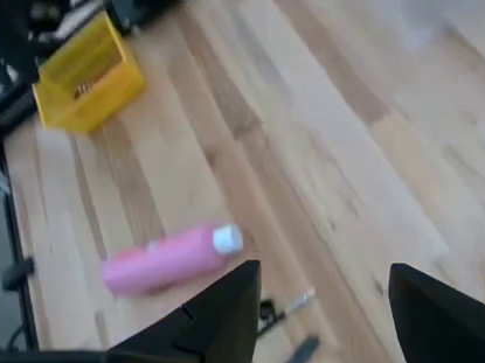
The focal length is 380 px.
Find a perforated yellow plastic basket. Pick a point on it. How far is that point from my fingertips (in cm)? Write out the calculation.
Where the fingertips would meet: at (328, 277), depth ≈ 10.9 cm
Perforated yellow plastic basket: at (109, 79), depth ≈ 50.9 cm
Ahead = object depth - fingertip depth = 50.9 - 10.9 = 40.0 cm
Right of the fingertips ≈ -25.6 cm
Down from the fingertips ≈ -19.8 cm
Total distance = √(ahead² + right² + down²) = √(40.0² + (-25.6)² + (-19.8)²) = 51.5 cm
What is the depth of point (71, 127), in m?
0.534
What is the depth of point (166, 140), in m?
0.501
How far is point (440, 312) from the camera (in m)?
0.076
